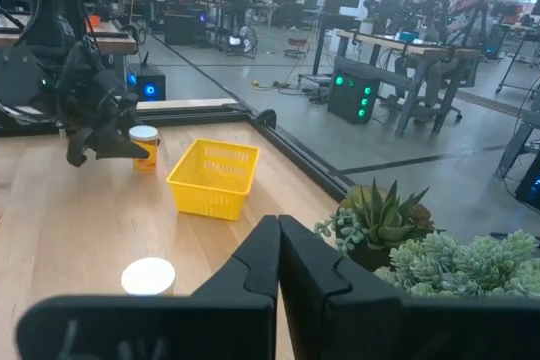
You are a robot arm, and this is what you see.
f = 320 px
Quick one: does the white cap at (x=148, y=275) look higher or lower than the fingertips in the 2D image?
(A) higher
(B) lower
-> B
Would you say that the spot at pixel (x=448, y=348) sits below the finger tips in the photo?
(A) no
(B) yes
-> B
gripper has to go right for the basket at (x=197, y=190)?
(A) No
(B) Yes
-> A
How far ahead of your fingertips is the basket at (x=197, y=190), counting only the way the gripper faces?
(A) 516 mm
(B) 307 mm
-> B
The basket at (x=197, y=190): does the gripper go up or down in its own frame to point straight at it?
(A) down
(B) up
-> A
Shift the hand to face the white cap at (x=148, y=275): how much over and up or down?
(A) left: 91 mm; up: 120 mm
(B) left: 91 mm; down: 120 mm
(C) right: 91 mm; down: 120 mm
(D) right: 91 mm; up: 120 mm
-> B
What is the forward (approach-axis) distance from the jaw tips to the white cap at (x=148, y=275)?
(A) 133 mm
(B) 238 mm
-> A
